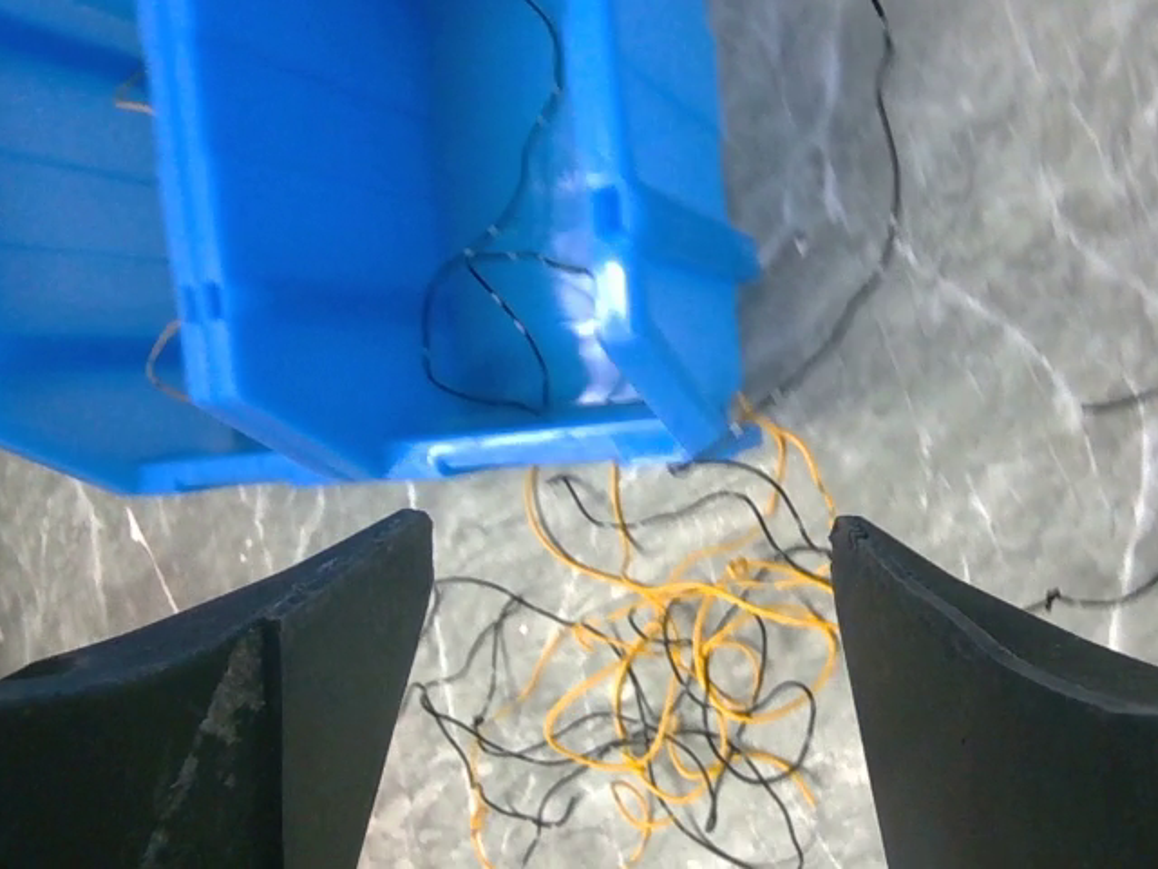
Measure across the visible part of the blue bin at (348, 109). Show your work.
Actual size ≈ 18.5 cm
Edges: (170, 239), (746, 239)
Apparent size = 746 - 170 = 576 px
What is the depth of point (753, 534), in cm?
29.7
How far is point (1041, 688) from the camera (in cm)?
6.8
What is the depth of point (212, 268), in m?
0.244
